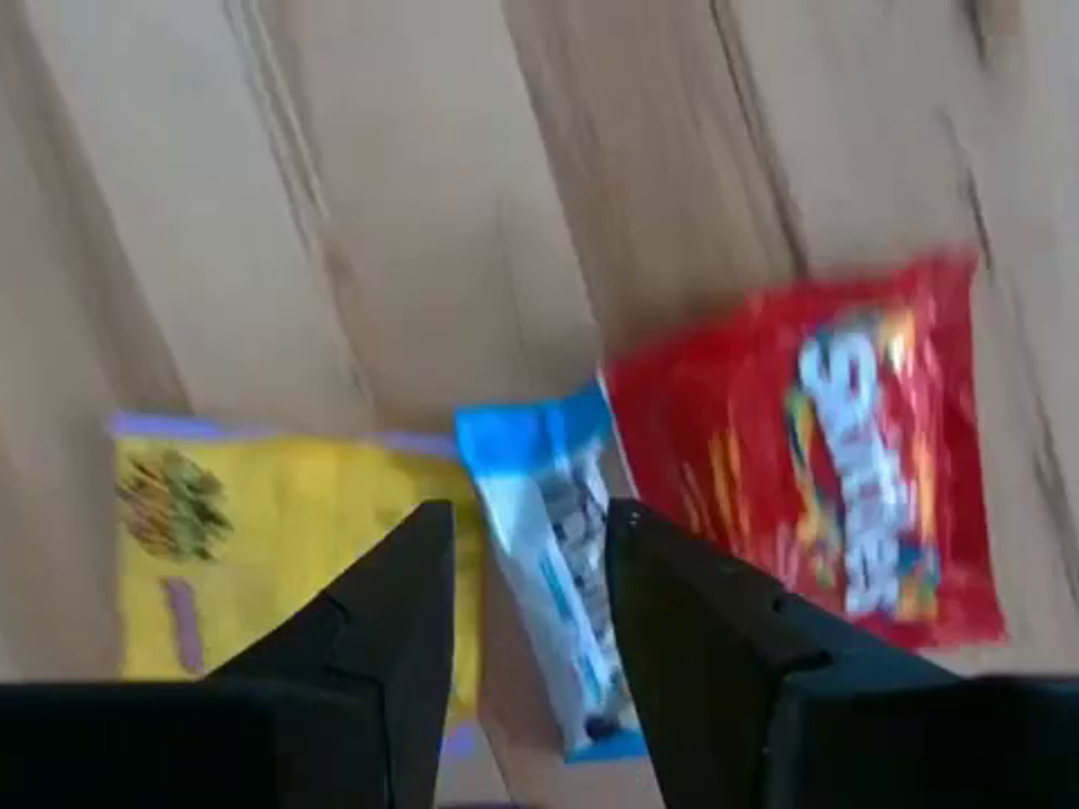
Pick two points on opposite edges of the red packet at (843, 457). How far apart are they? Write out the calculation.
Real span ≈ 6.6 cm
Opposite edges: (633, 475), (978, 447)
Span in the image = sqrt((978 - 633)^2 + (475 - 447)^2) = 346 px
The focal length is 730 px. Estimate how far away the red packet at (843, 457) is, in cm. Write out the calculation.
Depth = focal length * real span / span in the image = 730 * 6.6 / 346 = 13.9 cm
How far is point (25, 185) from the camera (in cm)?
14.8
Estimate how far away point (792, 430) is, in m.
0.136
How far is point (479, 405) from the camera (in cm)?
15.1
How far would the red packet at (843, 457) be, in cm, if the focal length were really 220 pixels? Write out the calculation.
Depth = focal length * real span / span in the image = 220 * 6.6 / 346 = 4.2 cm
